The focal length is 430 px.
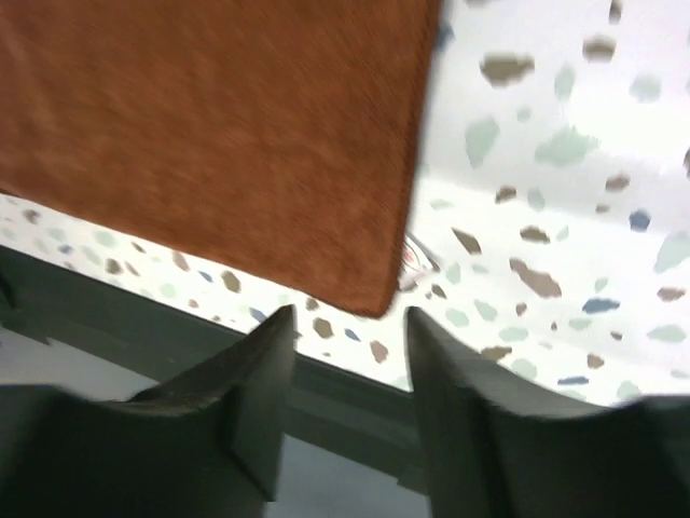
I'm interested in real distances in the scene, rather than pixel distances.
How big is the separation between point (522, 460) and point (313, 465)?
0.392 m

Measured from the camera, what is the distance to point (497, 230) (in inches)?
8.03

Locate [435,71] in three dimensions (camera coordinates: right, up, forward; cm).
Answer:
(3.3, 7.9, 17.1)

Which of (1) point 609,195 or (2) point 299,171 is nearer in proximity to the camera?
(1) point 609,195

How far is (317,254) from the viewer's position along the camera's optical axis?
0.801 ft

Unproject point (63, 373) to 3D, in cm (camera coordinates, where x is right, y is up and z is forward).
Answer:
(-32.9, -12.3, 47.5)

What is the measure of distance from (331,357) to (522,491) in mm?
249

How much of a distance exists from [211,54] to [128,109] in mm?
69

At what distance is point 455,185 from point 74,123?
22.2 centimetres

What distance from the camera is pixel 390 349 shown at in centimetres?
27.9

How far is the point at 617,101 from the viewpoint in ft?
0.514

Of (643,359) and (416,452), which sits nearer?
(643,359)

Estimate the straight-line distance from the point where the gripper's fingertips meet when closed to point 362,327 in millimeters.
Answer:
128

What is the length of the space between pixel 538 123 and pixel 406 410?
0.217 meters

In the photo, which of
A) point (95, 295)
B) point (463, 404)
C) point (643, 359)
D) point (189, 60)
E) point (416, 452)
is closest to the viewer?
point (463, 404)

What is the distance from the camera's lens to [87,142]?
0.826 ft

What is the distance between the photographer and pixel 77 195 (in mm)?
282

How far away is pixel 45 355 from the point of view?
46.2 centimetres

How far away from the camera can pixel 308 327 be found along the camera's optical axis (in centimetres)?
29.4

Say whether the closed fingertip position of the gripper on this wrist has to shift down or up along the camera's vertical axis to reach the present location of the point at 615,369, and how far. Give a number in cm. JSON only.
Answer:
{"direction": "down", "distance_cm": 3.9}

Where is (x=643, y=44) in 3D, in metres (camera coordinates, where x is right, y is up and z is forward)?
(0.100, 0.076, 0.144)

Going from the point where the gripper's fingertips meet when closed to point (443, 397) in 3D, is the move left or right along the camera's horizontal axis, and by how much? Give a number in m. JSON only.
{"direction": "right", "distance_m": 0.023}

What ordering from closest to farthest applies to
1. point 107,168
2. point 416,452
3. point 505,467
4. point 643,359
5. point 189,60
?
point 505,467 → point 189,60 → point 643,359 → point 107,168 → point 416,452

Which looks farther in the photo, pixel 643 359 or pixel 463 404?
pixel 643 359

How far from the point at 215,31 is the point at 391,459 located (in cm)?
32.3

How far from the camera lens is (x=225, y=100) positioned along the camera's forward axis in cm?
20.3

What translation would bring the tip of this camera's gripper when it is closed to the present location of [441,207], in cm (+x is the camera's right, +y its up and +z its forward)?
(4.4, 4.6, 5.7)
